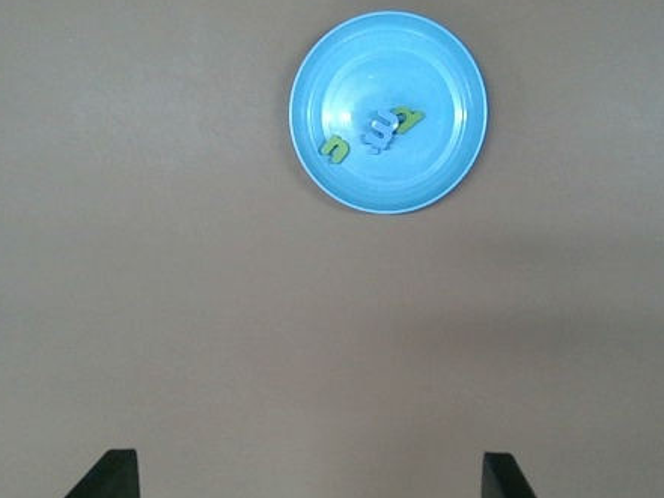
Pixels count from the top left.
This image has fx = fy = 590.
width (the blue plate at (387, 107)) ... 20.0 cm
